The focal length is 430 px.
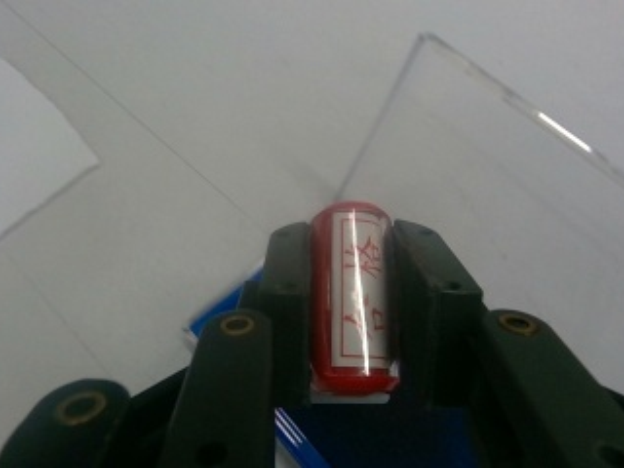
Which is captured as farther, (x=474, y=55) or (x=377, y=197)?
(x=474, y=55)

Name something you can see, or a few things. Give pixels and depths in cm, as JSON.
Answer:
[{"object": "red cylindrical stamp", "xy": [350, 293], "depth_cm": 8.8}]

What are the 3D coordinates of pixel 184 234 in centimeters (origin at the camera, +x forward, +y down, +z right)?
(20.5, 0.0, -6.2)

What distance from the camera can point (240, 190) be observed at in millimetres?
216

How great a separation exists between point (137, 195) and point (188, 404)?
180 mm

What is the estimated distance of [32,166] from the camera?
0.710 feet

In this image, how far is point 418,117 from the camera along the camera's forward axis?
0.785 feet

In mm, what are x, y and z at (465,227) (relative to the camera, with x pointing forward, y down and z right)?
(212, -3, 77)

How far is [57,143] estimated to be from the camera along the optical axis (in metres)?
0.223

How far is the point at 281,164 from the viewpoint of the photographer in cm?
22.4

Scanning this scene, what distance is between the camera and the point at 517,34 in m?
0.272

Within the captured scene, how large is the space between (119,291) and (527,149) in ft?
0.730

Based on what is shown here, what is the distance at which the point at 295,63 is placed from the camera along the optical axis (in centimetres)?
25.4

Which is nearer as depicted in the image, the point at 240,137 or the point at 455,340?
the point at 455,340

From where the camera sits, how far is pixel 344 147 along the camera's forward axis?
0.752ft

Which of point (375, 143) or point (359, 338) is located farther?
point (375, 143)

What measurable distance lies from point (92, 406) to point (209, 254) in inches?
5.74

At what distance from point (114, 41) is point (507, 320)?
0.898 ft
